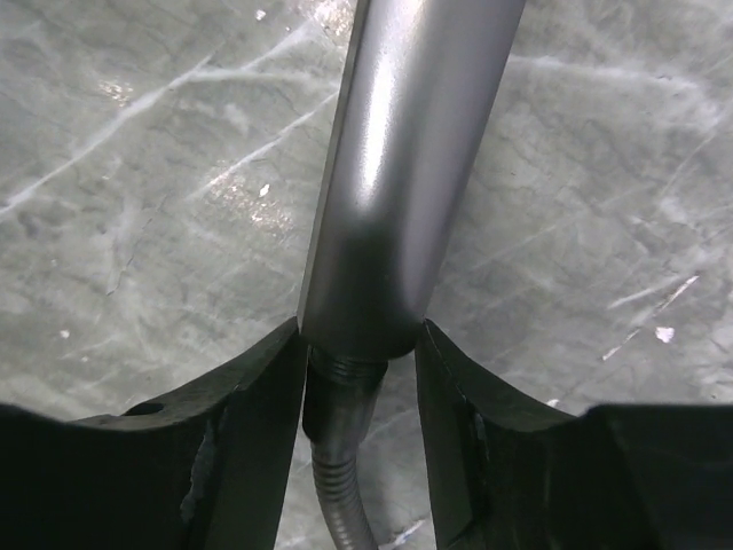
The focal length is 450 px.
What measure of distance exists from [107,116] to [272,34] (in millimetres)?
57

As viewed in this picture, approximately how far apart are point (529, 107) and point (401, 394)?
0.104 meters

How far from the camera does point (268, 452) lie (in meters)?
0.094

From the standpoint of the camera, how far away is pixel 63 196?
0.471 ft

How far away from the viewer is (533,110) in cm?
13.4

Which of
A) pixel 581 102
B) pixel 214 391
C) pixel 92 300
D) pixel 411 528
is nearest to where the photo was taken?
pixel 214 391

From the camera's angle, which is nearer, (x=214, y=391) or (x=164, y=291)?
(x=214, y=391)

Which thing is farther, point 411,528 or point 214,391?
point 411,528

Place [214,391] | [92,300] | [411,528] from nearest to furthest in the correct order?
[214,391]
[92,300]
[411,528]

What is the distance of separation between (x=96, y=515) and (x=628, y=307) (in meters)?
0.156

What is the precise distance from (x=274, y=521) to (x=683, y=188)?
0.492 feet

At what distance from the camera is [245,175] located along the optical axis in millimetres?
141

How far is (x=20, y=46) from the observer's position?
13.1cm

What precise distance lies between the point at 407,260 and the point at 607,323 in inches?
3.45

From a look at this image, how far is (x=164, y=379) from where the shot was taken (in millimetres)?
162

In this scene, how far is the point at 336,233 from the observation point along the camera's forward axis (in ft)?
0.344

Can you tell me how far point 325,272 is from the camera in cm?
10.9

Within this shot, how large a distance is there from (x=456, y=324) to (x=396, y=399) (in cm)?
3.5

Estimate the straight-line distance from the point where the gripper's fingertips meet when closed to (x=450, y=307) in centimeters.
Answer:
3.2

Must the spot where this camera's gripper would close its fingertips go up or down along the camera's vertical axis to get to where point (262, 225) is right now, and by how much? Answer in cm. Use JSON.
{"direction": "up", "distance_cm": 3.4}

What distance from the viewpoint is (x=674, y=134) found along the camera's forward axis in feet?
0.443

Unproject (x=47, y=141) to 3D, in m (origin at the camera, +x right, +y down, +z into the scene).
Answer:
(-0.102, -0.041, 0.139)

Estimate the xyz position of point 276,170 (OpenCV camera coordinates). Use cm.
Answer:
(-3.1, -3.2, 14.0)

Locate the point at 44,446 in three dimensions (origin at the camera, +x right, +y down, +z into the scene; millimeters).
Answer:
(-27, 14, 36)

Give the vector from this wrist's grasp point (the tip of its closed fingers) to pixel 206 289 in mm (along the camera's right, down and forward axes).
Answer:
(-52, -13, 3)

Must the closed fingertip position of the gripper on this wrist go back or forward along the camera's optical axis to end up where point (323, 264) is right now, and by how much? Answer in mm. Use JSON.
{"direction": "back", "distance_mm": 41}

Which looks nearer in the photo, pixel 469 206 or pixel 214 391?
pixel 214 391
